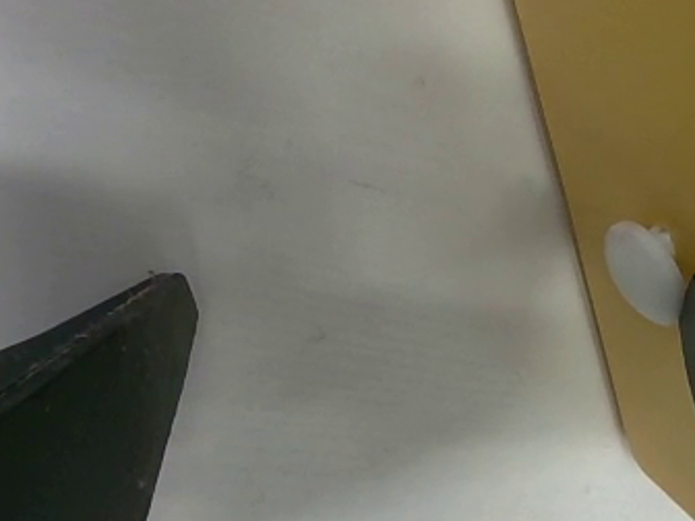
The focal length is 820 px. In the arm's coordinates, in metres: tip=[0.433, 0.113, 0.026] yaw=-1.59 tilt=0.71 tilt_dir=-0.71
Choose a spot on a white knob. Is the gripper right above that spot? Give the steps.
White knob: pixel (640, 253)
Going straight down, the gripper lands at: (378, 247)
Gap right in the picture ≈ 0.039 m
Gap up in the picture ≈ 0.004 m
Picture right, in the arm's axes = (cos(yaw), sin(yaw)) = (cos(-1.59), sin(-1.59)) = (-0.019, -1.000)
Picture up, in the arm's axes = (-sin(yaw), cos(yaw)) = (1.000, -0.019)
Move = gap right × picture right + gap up × picture up = 0.039 × (-0.019, -1.000) + 0.004 × (1.000, -0.019) = (0.003, -0.039) m
Goal = tip + move = (0.433, 0.113) + (0.003, -0.039) = (0.436, 0.074) m
Distance to move = √(0.003² + (-0.039)²) = 0.039 m
Lined up (within 0.02 m)? 0.039 ≥ 0.02, so no
